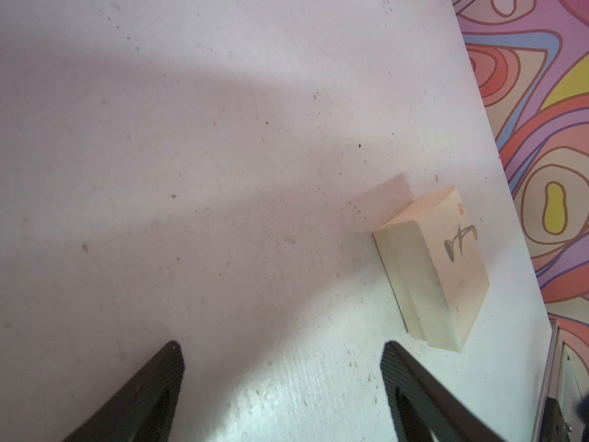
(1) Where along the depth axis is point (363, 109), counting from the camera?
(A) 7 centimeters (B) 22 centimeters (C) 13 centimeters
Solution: B
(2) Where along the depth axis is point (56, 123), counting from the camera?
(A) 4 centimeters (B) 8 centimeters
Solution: B
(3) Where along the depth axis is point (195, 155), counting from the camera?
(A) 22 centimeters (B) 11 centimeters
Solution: B
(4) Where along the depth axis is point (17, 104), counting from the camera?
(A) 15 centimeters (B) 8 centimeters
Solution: B
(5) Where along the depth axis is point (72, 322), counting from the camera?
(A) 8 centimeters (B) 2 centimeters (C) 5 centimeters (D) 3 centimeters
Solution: A
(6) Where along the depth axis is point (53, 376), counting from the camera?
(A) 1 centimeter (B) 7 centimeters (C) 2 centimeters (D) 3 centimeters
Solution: B
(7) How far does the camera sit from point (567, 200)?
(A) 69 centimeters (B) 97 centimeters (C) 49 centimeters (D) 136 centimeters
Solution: C
